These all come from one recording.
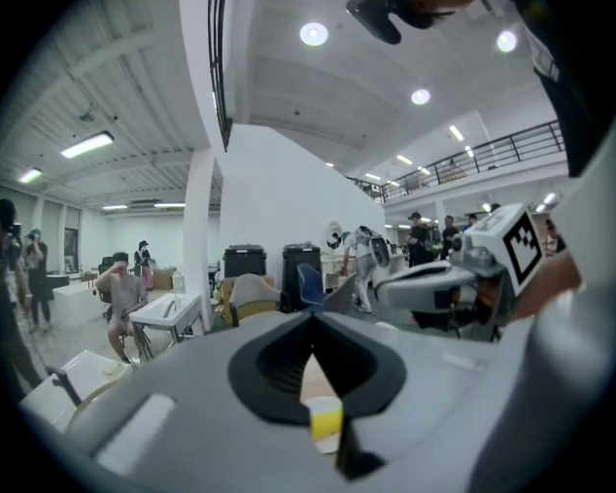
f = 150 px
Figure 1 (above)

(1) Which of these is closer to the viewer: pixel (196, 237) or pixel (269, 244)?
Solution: Pixel (196, 237) and pixel (269, 244) differ in depth, and the closer of them is pixel (196, 237).
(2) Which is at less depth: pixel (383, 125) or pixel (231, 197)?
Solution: Between pixel (383, 125) and pixel (231, 197), the one that comes first in depth is pixel (231, 197).
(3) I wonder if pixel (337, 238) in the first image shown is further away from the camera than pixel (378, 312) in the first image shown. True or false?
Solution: true
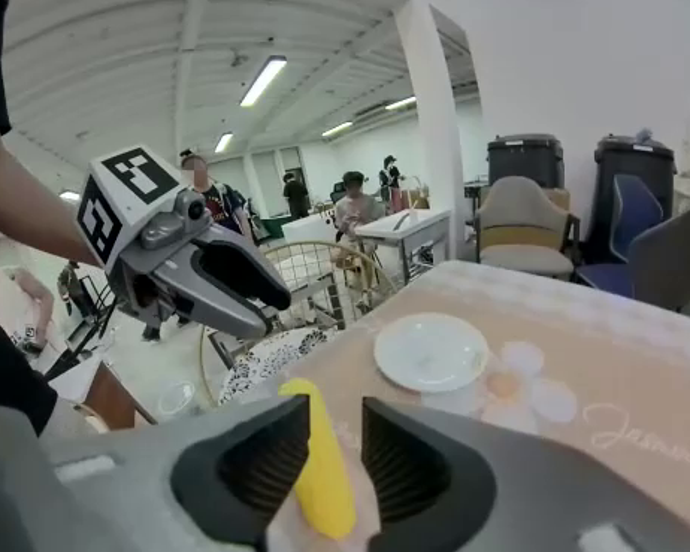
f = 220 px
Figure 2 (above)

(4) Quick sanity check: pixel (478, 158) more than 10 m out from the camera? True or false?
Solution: false
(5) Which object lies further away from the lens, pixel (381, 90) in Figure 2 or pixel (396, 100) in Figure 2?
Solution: For pixel (381, 90) in Figure 2 versus pixel (396, 100) in Figure 2, the deeper object is pixel (396, 100) in Figure 2.
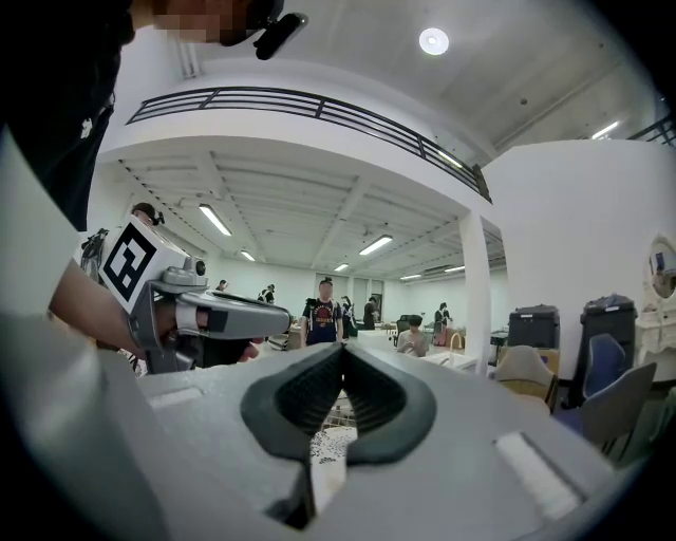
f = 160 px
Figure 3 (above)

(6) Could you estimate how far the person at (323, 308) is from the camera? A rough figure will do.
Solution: The person at (323, 308) sits 2.0 m from the camera.
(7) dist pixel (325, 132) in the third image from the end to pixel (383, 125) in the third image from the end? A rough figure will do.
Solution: distance from pixel (325, 132) in the third image from the end to pixel (383, 125) in the third image from the end is roughly 2.6 m
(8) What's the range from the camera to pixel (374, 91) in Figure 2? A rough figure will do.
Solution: Measured from the camera, pixel (374, 91) in Figure 2 is 3.8 m away.
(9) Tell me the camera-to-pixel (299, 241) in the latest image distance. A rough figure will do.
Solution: The distance between the lens and pixel (299, 241) in the latest image is 3.9 m.
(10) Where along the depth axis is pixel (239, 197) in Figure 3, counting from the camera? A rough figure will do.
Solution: Measured from the camera, pixel (239, 197) in Figure 3 is 2.2 m away.
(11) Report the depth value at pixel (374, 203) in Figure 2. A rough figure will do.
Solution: Seen from the camera, pixel (374, 203) in Figure 2 lies at a depth of 2.6 m.
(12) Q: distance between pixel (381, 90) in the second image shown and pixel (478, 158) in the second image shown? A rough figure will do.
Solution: The segment joining pixel (381, 90) in the second image shown and pixel (478, 158) in the second image shown has a length of 2.4 m.
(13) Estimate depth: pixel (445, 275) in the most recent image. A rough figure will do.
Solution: The range from the camera to pixel (445, 275) in the most recent image is 5.1 m.
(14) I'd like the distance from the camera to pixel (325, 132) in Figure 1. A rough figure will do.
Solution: The camera sees pixel (325, 132) in Figure 1 at a depth of 5.5 m.
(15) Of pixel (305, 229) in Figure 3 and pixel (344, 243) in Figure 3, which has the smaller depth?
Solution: Checking pixel (305, 229) in Figure 3 against pixel (344, 243) in Figure 3, the one with less depth is pixel (305, 229) in Figure 3.
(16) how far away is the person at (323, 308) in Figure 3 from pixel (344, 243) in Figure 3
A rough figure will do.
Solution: The straight-line distance between pixel (344, 243) in Figure 3 and the person at (323, 308) in Figure 3 is 2.2 m.
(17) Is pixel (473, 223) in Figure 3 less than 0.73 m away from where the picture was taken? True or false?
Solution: false
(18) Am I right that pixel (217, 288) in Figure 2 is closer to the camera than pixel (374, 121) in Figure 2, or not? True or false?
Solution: true
